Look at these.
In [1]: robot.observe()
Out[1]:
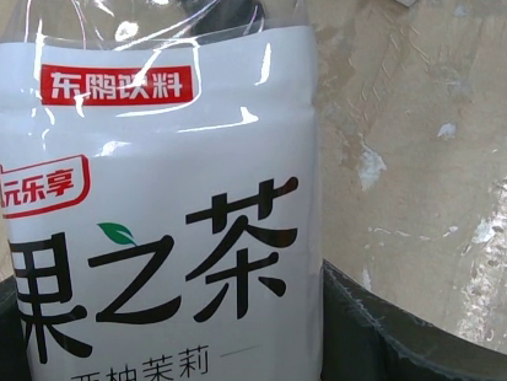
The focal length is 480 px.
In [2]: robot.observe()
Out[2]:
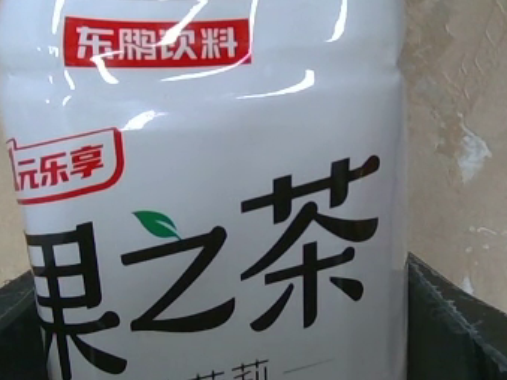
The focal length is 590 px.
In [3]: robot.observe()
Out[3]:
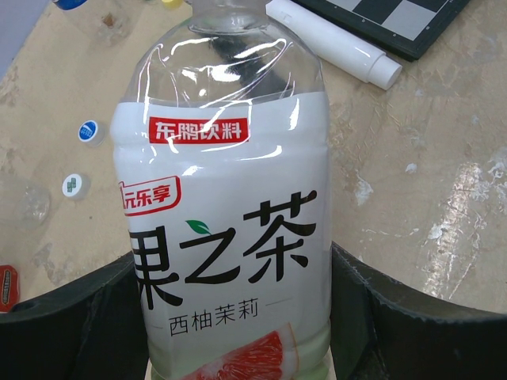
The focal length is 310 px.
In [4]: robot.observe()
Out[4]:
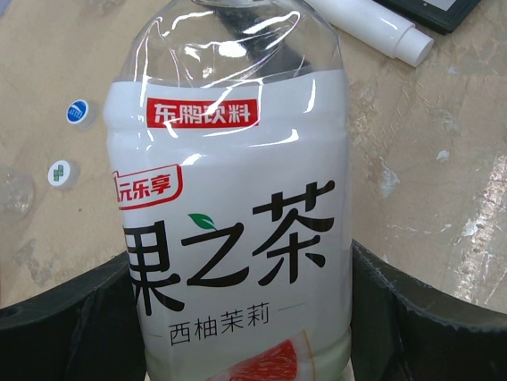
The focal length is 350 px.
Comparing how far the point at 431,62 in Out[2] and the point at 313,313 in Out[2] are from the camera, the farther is the point at 431,62 in Out[2].
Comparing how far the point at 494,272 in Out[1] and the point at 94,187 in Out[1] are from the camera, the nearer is the point at 94,187 in Out[1].
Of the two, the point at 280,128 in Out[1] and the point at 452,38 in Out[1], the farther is the point at 452,38 in Out[1].
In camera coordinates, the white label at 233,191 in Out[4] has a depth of nine centimetres.
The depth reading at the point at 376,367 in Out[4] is ten centimetres.
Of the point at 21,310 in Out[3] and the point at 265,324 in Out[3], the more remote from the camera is the point at 265,324 in Out[3].
